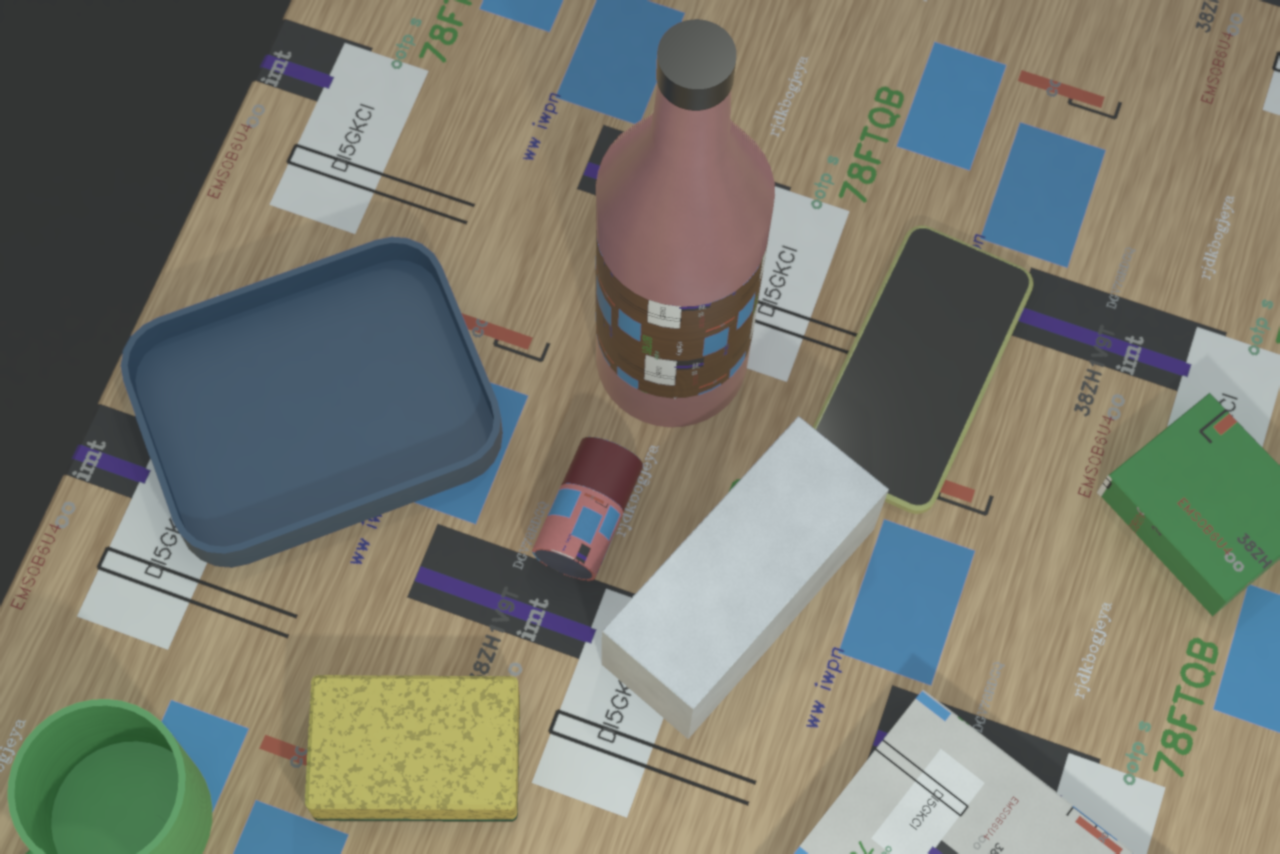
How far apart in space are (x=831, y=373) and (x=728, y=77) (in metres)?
0.307

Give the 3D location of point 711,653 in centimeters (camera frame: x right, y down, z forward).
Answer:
(3.2, 10.2, 102.7)

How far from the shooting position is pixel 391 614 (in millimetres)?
1094

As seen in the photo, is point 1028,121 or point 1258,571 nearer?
point 1258,571

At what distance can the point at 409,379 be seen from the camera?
113.3cm

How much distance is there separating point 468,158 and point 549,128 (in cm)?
4.5

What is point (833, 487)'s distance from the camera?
105.5cm

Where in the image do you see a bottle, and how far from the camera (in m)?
(681, 240), 0.943 m

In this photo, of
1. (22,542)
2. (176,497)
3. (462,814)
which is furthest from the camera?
(22,542)

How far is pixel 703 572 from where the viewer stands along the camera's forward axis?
1.040 metres

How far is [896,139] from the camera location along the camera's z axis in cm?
118.8

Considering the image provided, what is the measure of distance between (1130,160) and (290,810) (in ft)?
1.763

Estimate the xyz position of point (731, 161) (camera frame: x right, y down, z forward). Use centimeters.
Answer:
(3.7, -10.7, 92.5)

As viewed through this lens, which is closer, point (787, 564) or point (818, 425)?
point (787, 564)

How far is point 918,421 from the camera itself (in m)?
1.124

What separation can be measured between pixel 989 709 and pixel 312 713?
0.317 m

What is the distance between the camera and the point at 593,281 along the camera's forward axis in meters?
1.156

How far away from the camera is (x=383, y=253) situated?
3.758ft

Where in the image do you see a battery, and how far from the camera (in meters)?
[588,508], 1.080 meters
